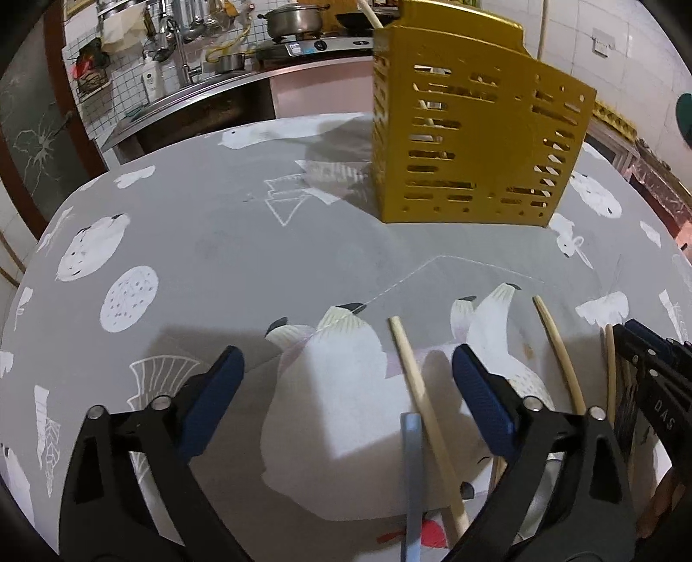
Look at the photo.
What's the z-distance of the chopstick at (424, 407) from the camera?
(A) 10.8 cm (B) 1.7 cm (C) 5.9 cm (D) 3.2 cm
A
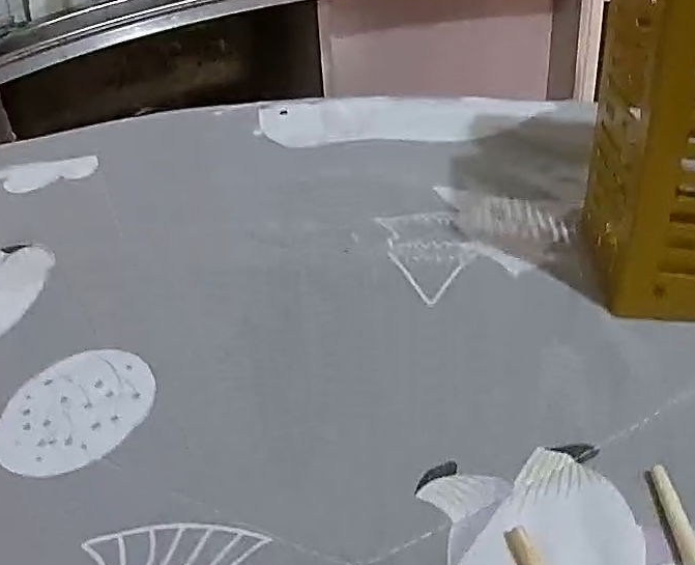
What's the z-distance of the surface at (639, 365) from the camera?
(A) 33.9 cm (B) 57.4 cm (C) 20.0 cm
C
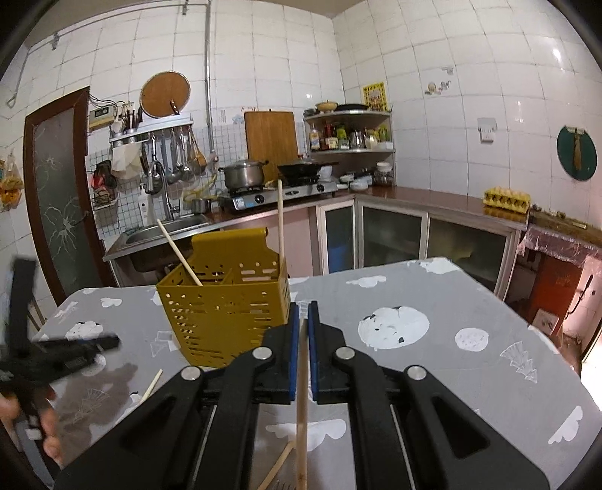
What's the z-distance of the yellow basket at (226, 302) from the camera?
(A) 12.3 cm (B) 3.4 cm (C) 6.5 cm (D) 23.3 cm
D
